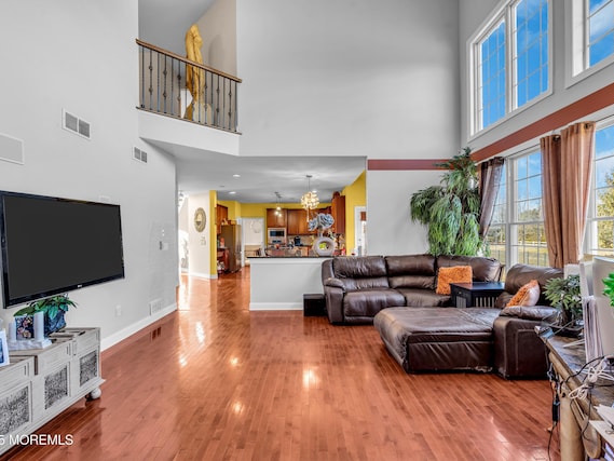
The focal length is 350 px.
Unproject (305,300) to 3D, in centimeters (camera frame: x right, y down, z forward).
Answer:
(-1, 113, 570)

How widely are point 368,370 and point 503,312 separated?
1.34 meters

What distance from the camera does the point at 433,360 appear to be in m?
3.23

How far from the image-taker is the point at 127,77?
453cm

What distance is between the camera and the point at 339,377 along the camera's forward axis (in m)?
3.18

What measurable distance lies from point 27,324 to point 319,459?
2.12 meters

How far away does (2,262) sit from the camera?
2201 millimetres

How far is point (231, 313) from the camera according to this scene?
5.90 metres

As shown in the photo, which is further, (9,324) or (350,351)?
(350,351)

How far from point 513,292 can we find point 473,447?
96.7 inches

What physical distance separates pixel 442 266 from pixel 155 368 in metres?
4.22

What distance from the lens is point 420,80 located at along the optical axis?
20.6 feet

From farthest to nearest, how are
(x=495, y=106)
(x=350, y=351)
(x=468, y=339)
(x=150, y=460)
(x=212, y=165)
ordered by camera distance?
(x=212, y=165)
(x=495, y=106)
(x=350, y=351)
(x=468, y=339)
(x=150, y=460)

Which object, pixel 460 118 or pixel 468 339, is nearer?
pixel 468 339

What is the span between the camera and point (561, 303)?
7.56ft

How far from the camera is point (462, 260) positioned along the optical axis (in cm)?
532

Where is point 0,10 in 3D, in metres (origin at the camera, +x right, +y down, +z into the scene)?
(-2.30, -1.65, 2.69)

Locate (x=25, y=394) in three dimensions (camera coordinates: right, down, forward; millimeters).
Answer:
(-1688, 983, 2146)

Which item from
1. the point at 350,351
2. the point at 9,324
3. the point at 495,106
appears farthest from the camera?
the point at 495,106

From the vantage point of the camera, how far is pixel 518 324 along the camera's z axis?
119 inches

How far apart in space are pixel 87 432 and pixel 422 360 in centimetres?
265

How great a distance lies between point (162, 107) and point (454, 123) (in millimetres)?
5145
